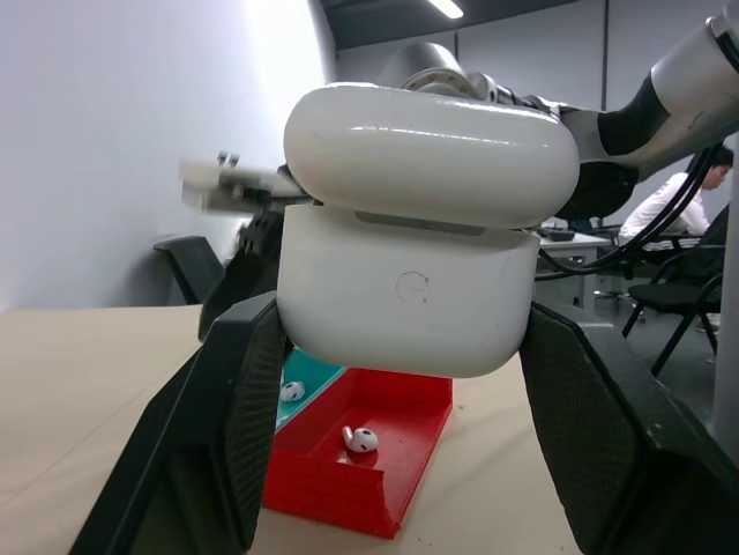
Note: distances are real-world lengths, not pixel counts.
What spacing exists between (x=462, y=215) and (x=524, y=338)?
0.032 meters

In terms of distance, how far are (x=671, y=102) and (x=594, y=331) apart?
0.296m

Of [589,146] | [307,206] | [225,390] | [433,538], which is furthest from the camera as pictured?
[589,146]

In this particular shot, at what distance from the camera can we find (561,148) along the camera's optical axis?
7.7 centimetres

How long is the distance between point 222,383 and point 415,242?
43mm

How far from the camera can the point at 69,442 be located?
0.345 m

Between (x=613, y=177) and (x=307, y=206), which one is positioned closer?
(x=307, y=206)

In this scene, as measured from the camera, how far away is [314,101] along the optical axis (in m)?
0.079

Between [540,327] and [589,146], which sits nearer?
[540,327]

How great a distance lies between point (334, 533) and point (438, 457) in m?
0.094

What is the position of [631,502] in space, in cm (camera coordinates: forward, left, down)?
(6.2, -3.7, 3.1)

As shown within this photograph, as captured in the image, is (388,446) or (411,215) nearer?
(411,215)

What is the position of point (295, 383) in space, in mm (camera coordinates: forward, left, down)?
(385, 62, 89)

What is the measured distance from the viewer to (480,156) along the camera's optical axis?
0.248ft

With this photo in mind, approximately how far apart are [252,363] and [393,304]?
0.094 ft

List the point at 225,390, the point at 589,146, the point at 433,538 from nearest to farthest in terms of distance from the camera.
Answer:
1. the point at 225,390
2. the point at 433,538
3. the point at 589,146

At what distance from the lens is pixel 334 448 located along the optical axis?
307 mm

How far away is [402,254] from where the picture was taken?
8.6cm

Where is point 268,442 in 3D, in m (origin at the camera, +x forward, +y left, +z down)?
(0.081, 0.018, 0.029)

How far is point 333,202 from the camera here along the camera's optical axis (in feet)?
0.272

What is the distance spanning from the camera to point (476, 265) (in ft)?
0.283

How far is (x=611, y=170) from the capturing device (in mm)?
322
